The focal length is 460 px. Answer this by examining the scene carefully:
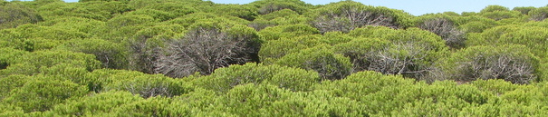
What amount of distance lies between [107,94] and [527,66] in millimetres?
13133

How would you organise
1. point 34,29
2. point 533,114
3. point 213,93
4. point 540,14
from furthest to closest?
1. point 540,14
2. point 34,29
3. point 213,93
4. point 533,114

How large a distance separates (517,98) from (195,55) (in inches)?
482

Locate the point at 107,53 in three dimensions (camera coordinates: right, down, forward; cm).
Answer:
(-670, -18, 1894)

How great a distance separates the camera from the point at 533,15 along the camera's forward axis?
35732 millimetres

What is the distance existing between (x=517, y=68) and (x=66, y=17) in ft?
96.0

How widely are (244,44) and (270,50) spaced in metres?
1.54

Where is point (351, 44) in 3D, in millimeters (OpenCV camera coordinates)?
(2881, -499, 16883)

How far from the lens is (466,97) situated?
915cm

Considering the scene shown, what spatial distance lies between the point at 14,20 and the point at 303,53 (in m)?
23.3

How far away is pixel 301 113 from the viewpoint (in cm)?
803

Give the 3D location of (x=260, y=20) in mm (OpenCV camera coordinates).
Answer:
(-897, -2592, 31605)

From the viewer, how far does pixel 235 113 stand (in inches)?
343

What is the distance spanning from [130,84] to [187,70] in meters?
6.39

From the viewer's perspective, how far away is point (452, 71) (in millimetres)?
15248

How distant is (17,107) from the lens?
1009cm

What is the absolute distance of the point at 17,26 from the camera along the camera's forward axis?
27.6 metres

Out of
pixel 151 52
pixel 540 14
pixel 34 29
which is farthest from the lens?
pixel 540 14

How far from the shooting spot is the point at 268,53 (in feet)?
59.9

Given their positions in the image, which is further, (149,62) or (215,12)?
(215,12)

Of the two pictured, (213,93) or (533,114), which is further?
(213,93)

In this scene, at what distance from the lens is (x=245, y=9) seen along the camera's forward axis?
4041 cm
